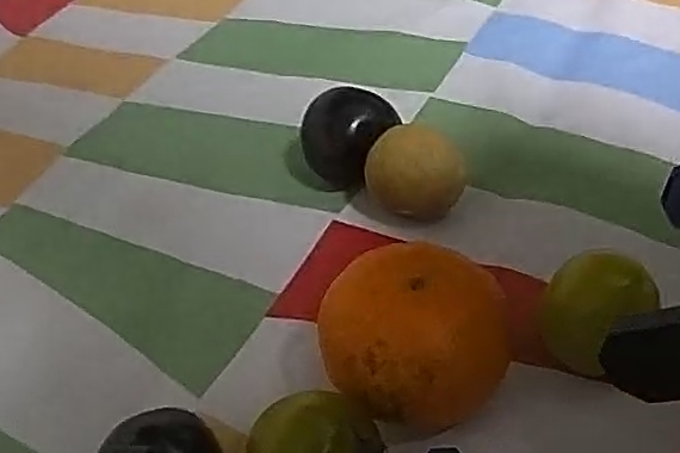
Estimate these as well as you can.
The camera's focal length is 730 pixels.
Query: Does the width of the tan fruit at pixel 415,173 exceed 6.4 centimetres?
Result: Nope
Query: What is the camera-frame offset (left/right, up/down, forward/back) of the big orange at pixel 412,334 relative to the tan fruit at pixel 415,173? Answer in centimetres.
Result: Left 1.0 centimetres, down 3.9 centimetres and back 5.1 centimetres
